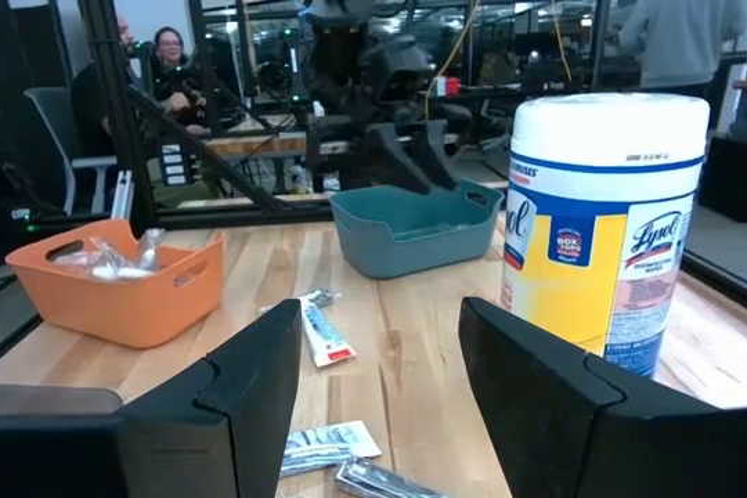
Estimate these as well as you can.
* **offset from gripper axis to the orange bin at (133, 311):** 21.0cm to the left; 14.2cm down
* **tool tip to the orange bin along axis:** 26.9cm
